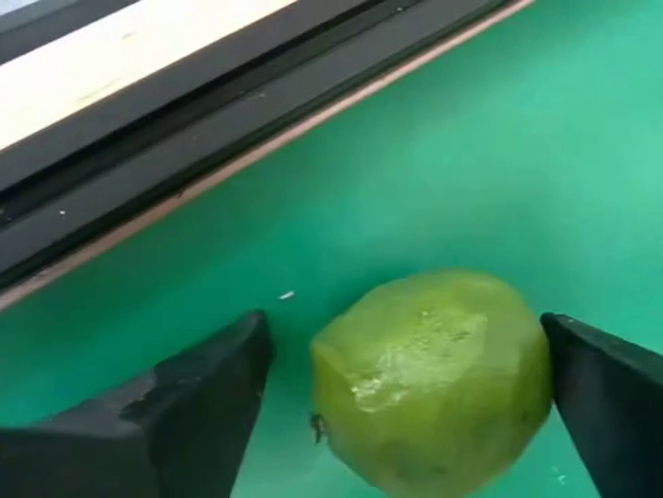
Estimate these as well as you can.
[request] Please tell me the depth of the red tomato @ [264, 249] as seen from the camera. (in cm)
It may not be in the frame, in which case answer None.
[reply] None
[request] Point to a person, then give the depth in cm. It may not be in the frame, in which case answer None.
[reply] None
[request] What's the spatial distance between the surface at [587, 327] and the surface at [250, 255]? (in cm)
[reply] 7.9
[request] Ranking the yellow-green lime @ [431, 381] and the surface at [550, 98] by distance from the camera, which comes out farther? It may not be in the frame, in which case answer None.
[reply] surface at [550, 98]
